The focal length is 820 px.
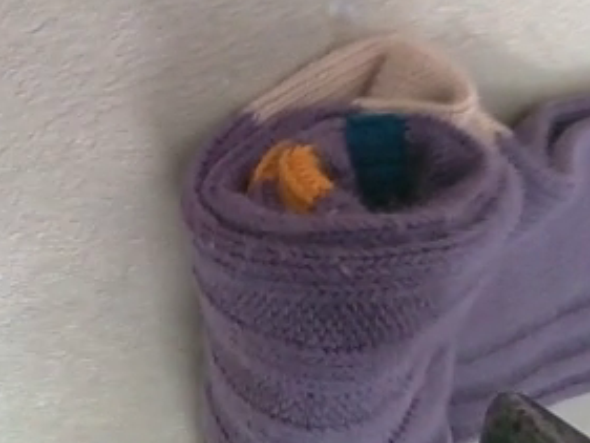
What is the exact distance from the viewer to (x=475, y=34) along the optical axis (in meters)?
0.155

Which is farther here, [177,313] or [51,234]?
[177,313]

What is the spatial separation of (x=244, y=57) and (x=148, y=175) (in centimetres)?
2.3

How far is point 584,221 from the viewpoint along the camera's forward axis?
0.636 ft

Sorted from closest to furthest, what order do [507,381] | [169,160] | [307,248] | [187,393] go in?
[307,248]
[169,160]
[187,393]
[507,381]

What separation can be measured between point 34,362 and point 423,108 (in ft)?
0.231

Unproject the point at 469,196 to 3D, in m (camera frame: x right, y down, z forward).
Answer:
(0.022, -0.003, 0.109)

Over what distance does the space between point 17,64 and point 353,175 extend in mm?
51

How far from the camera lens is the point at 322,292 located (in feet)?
0.338

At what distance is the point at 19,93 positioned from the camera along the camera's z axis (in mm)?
102

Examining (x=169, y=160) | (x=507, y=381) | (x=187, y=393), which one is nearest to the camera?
(x=169, y=160)

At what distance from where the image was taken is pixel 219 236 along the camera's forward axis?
10.6 centimetres

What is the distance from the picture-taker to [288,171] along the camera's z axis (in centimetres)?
11.5

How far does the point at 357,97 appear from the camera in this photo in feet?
0.444

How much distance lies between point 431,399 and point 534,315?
0.087 m

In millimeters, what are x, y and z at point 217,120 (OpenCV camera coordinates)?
(-12, -16, 125)

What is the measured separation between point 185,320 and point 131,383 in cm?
1.4

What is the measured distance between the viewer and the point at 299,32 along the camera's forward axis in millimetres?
127

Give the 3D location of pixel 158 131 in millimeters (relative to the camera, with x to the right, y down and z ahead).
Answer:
(-20, -13, 119)

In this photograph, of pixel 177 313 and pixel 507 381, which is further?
pixel 507 381

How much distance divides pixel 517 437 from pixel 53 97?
6.9cm

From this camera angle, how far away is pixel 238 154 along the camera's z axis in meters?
0.120
